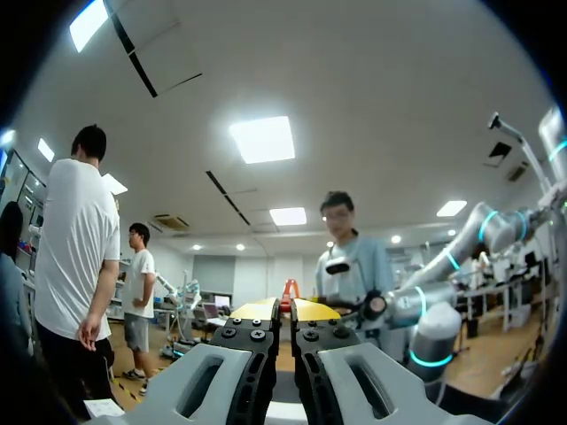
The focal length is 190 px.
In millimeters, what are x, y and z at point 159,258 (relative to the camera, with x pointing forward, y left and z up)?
(4267, 3576, -1109)

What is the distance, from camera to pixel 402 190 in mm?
2616

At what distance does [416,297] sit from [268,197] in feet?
8.796

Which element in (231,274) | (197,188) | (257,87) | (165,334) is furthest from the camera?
(231,274)

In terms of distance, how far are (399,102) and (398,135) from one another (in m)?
0.461

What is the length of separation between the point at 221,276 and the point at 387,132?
17.974 ft

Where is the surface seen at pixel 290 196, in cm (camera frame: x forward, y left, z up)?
(287.5, -4.1, 34.1)

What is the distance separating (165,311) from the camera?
2.194 m

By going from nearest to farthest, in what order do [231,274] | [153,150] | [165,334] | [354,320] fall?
[354,320]
[153,150]
[165,334]
[231,274]

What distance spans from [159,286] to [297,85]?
496.6 centimetres

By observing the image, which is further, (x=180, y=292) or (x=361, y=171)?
(x=180, y=292)

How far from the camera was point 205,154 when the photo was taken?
200.2cm

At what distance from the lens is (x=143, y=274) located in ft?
4.318

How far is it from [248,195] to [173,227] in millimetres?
2403

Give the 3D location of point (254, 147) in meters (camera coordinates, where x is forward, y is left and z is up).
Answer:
(1.886, 0.349, 0.757)

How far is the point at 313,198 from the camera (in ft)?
9.625

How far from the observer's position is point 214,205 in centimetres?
308.1

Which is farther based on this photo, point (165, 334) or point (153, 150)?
point (165, 334)

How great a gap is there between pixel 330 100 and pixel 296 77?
0.380m

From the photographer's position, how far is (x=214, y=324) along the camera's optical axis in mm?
1903

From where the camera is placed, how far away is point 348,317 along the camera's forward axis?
344 mm

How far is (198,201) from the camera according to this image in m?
2.920

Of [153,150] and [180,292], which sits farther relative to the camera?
[180,292]
